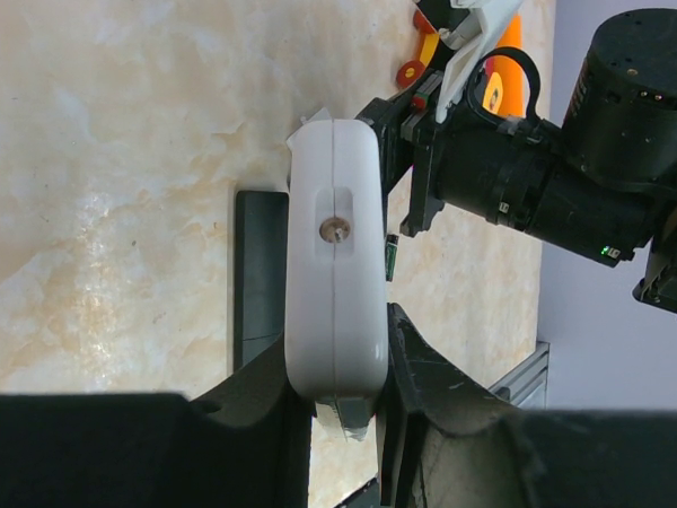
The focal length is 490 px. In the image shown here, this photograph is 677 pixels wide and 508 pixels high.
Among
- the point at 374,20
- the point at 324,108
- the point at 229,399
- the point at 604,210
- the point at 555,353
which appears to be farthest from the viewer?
the point at 555,353

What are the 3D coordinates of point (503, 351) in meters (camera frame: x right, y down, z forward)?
(0.244, 0.144, 0.711)

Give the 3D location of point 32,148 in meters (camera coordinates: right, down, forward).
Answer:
(-0.136, -0.047, 0.219)

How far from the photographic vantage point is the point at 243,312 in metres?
0.310

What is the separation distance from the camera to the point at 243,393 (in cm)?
8.5

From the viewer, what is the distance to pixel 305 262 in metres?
0.083

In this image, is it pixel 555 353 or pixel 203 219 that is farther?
pixel 555 353

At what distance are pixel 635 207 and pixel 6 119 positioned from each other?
28.9 centimetres

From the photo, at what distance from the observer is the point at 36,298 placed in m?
0.227

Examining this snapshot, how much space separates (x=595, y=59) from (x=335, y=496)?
1.262 feet

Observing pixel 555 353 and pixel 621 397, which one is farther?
pixel 555 353

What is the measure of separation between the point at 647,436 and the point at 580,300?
0.898m

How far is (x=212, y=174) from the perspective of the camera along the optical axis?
0.965ft

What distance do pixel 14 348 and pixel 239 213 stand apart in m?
0.139

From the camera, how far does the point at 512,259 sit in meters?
0.703

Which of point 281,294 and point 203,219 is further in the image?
point 281,294

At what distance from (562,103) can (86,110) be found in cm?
77.7

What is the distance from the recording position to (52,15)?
22.0cm

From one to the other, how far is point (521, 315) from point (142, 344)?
0.629 meters

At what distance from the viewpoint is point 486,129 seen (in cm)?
26.0

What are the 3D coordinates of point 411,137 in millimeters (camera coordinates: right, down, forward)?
(37, -59, 246)

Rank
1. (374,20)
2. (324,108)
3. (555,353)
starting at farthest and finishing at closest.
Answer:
(555,353) > (374,20) > (324,108)

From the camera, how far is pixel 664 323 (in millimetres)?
759
